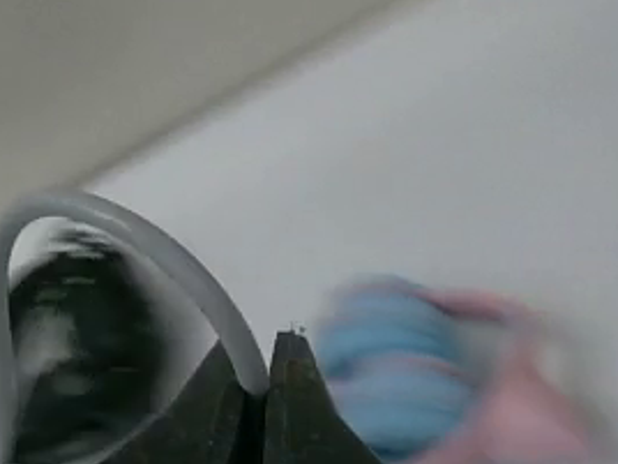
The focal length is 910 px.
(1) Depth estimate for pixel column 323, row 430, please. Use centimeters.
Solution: 10.0 cm
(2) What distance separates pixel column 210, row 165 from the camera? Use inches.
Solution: 27.9 in
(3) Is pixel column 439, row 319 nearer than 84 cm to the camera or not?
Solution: yes
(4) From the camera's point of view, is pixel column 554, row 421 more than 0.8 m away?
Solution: no
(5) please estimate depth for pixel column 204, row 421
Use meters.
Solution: 0.103 m
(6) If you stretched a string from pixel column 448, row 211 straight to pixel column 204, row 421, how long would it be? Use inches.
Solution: 19.7 in
